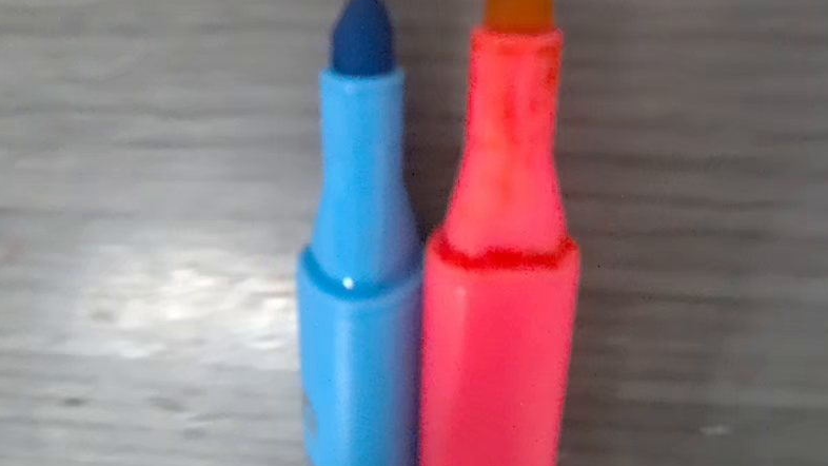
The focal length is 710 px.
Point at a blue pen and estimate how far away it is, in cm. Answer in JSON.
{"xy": [360, 260], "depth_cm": 6.9}
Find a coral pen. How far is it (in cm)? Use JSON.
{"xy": [501, 252], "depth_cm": 6.6}
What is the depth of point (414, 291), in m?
0.070
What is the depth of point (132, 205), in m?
0.085
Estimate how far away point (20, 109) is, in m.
0.081
